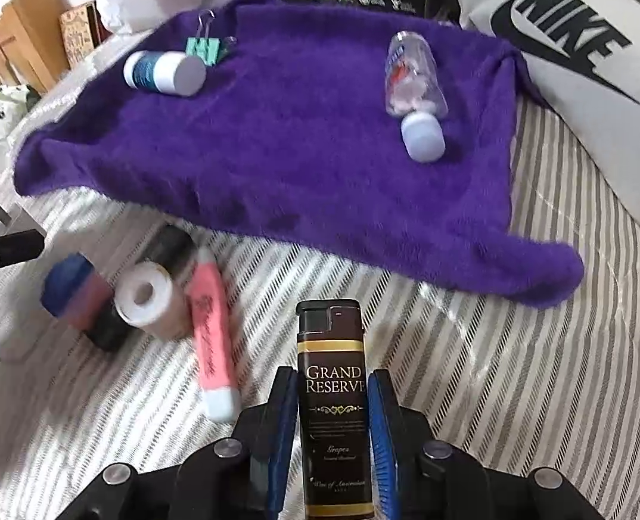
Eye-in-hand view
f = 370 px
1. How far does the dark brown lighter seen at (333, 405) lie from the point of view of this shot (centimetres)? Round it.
11 cm
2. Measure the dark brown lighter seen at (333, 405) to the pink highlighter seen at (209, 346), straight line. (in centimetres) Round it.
7 cm
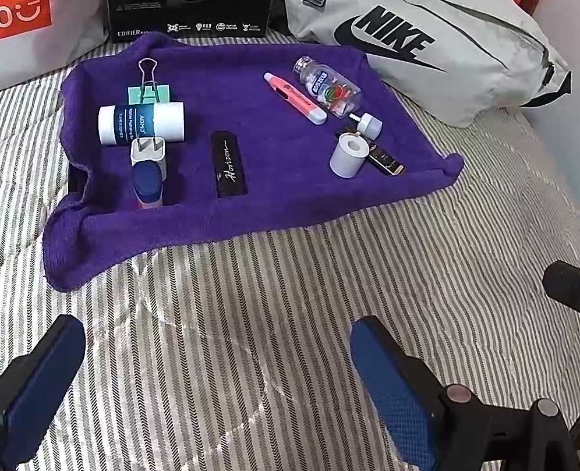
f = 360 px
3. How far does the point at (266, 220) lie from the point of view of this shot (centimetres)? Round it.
27 cm
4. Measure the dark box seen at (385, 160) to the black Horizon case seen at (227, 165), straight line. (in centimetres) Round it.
16 cm
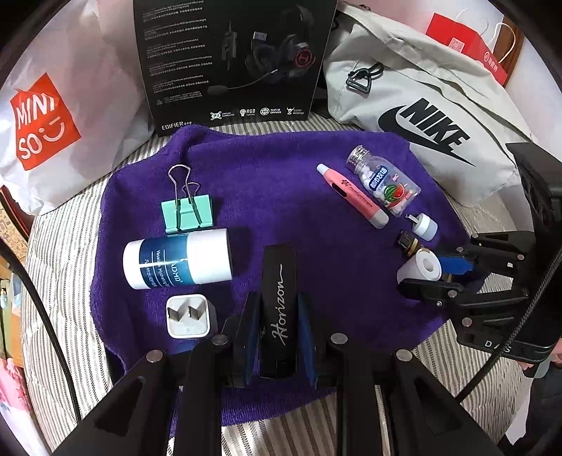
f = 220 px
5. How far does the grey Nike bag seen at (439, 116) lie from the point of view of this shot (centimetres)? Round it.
18 cm
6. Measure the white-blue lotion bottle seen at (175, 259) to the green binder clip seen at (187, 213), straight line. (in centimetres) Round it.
5 cm
